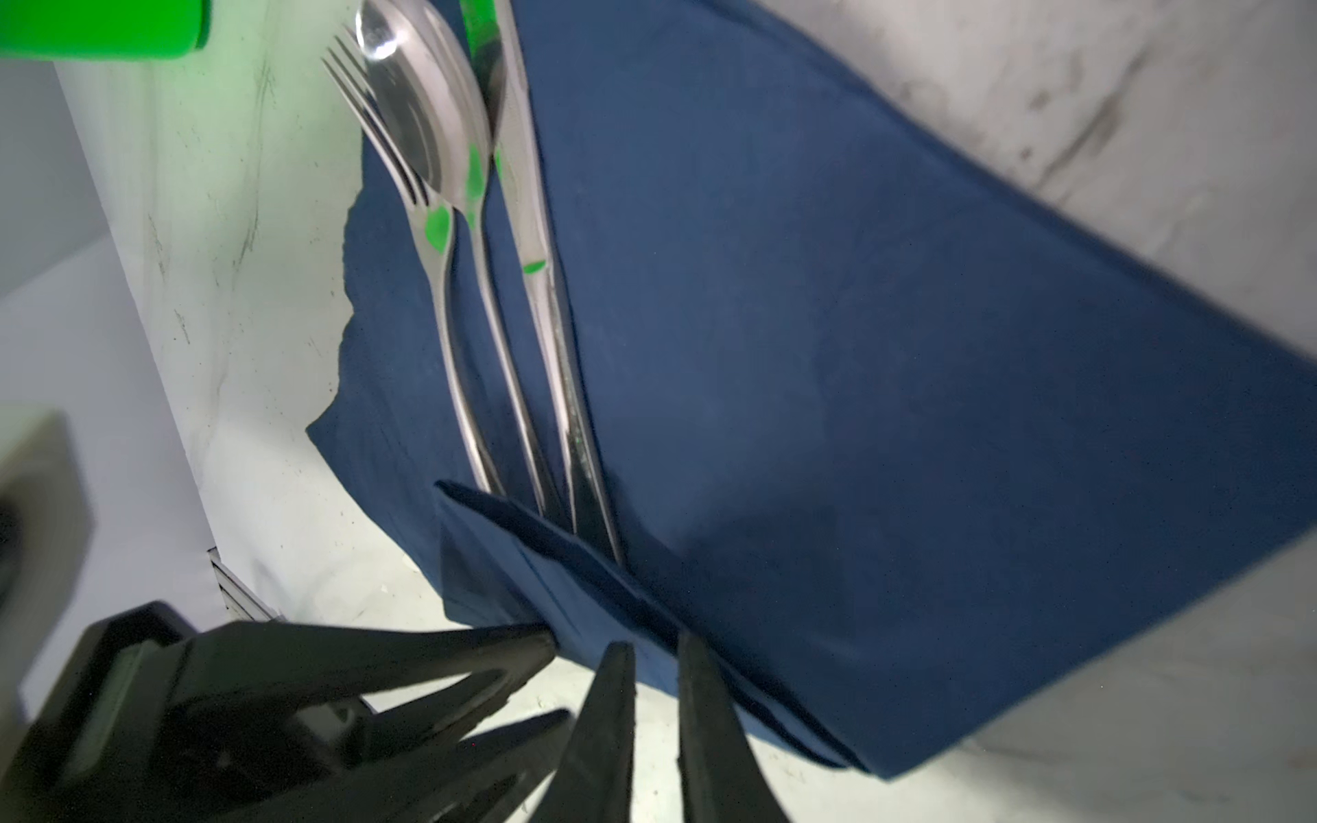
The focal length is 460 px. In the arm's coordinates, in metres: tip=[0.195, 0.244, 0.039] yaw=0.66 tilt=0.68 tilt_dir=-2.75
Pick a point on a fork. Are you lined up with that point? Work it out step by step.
Fork: at (427, 207)
Where the gripper would land, going straight down: (692, 609)
Offset right in the picture ≈ -0.091 m
Offset up in the picture ≈ 0.086 m
Picture right, in the arm's axes = (cos(yaw), sin(yaw)) = (cos(0.66), sin(0.66)) = (0.790, 0.613)
Picture up, in the arm's axes = (-sin(yaw), cos(yaw)) = (-0.613, 0.790)
Move = offset right × picture right + offset up × picture up = -0.091 × (0.790, 0.613) + 0.086 × (-0.613, 0.790) = (-0.125, 0.012) m
New position = tip + move = (0.195, 0.244) + (-0.125, 0.012) = (0.070, 0.256) m
Length of the move = √((-0.125)² + 0.012²) = 0.126 m
Lined up (within 0.02 m)? 0.126 ≥ 0.02, so no
